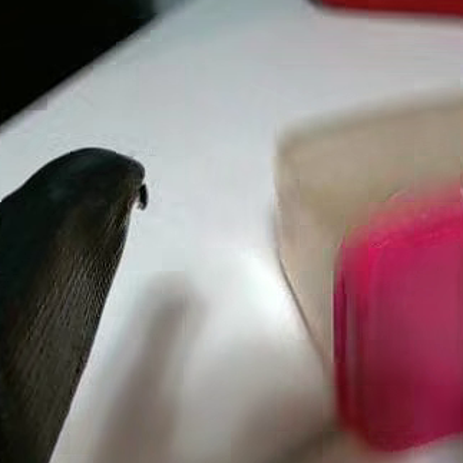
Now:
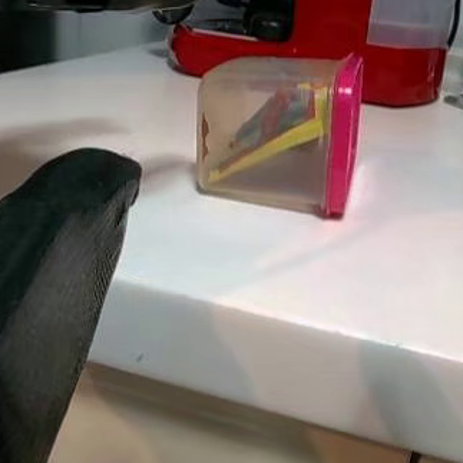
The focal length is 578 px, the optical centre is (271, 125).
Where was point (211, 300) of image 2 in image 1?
out of view
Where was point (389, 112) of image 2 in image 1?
out of view
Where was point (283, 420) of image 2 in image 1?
out of view
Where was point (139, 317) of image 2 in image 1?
out of view
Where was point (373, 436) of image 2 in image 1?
out of view
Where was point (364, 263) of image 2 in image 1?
out of view
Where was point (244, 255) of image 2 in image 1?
out of view
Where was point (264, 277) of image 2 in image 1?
out of view
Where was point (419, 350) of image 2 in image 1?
out of view
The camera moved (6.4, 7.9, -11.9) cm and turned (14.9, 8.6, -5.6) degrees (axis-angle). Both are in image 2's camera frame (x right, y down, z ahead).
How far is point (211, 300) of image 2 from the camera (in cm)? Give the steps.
Same point in image 1: out of view, so can't triangulate
Depth ≈ 19.1 cm
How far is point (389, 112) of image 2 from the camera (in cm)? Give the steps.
Same point in image 1: out of view, so can't triangulate
Depth ≈ 50.6 cm
